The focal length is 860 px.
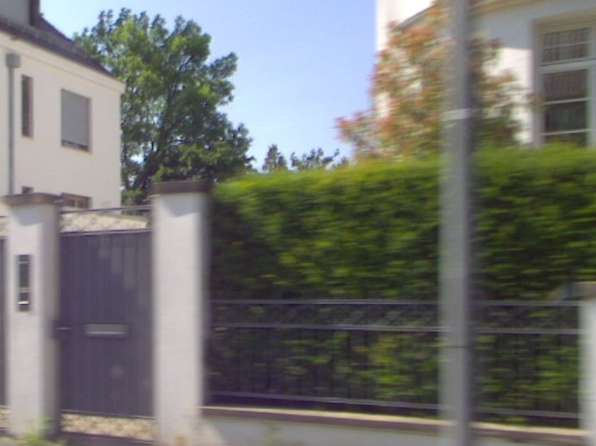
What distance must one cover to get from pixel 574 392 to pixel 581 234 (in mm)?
1052

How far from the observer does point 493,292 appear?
6713mm

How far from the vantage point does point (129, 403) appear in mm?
7527

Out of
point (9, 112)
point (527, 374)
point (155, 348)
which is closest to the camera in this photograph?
point (527, 374)

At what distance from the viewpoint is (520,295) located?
675 cm

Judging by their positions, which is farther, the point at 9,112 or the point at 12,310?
the point at 9,112

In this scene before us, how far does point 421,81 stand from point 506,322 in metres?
3.47

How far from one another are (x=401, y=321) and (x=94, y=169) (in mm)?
20347

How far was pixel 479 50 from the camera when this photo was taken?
4.22 metres

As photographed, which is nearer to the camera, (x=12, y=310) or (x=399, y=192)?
(x=399, y=192)

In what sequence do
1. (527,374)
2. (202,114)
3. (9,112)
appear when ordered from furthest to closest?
(202,114) → (9,112) → (527,374)

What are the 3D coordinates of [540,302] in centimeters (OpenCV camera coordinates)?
(167, 56, 671)

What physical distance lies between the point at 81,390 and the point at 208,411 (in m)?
1.38

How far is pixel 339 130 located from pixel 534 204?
314 cm

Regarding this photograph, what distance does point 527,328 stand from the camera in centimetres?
689

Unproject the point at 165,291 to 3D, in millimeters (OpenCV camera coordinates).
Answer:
(-1123, 555, 7341)

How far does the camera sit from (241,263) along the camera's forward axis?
24.3 ft

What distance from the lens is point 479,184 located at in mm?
4240

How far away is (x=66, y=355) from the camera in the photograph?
25.5ft

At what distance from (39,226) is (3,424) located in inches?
88.2

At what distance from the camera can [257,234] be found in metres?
7.47

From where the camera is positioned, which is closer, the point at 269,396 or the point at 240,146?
the point at 269,396

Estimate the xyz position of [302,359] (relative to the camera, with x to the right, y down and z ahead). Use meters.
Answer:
(0.02, 1.06, 7.14)
